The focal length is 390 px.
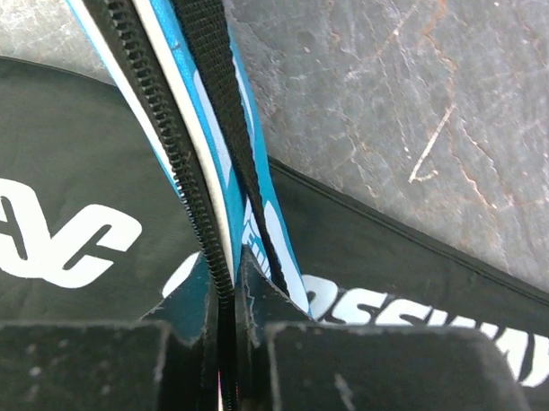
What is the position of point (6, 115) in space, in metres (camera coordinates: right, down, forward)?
(-0.170, -0.058, 0.229)

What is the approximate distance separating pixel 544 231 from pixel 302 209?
0.240 m

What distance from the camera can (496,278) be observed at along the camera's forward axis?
0.363m

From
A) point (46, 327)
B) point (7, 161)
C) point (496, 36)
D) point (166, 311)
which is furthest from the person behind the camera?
point (496, 36)

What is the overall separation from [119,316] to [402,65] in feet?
0.938

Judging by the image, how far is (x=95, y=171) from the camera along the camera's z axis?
0.823ft

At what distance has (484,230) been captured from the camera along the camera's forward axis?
36.7cm

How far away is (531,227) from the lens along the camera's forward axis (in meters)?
0.377

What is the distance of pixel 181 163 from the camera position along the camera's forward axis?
9.3 centimetres

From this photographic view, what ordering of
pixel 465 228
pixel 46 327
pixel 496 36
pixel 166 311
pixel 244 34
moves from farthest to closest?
pixel 465 228 > pixel 496 36 > pixel 244 34 > pixel 166 311 > pixel 46 327

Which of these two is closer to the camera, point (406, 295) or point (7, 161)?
point (7, 161)

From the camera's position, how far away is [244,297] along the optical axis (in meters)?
0.094

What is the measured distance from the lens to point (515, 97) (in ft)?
1.099

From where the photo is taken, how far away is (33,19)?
23.9 centimetres

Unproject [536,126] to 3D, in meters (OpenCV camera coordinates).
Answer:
(0.217, -0.066, 0.347)

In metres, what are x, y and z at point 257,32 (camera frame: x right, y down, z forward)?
(-0.013, -0.122, 0.275)

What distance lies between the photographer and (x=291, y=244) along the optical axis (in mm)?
307

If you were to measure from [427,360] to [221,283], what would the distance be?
0.073 meters

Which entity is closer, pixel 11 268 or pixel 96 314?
pixel 11 268

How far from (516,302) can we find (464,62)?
21.5 cm

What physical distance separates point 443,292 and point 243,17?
27.4 centimetres

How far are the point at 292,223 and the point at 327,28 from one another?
145mm
